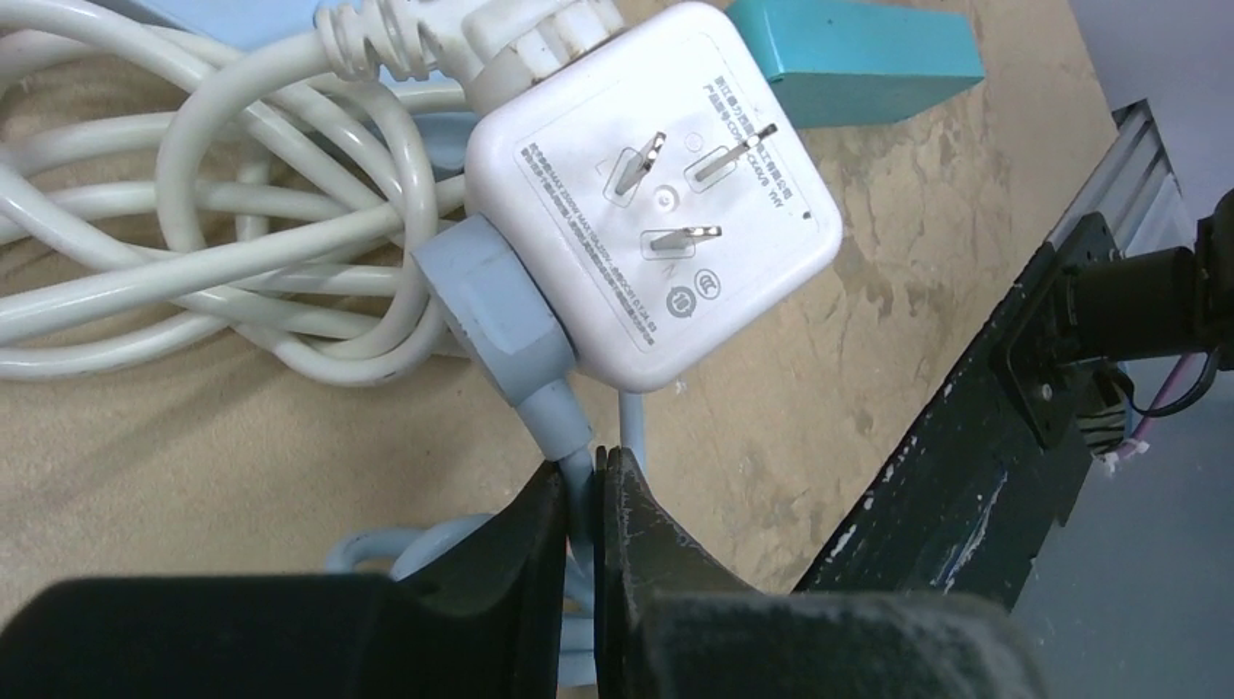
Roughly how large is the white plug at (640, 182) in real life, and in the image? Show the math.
Actual span ≈ 5.3 cm
Opposite edges: (569, 66), (733, 334)
Span in pixels = √((733 - 569)² + (334 - 66)²) = 314 px
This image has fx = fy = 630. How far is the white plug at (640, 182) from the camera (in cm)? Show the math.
Depth = focal length × actual span / span in pixels = 630 × 5.3 / 314 = 10.6 cm
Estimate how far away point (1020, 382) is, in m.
0.349
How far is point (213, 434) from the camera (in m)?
0.152
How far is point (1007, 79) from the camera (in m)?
0.420
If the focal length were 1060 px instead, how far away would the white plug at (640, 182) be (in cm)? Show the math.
Depth = focal length × actual span / span in pixels = 1060 × 5.3 / 314 = 17.9 cm
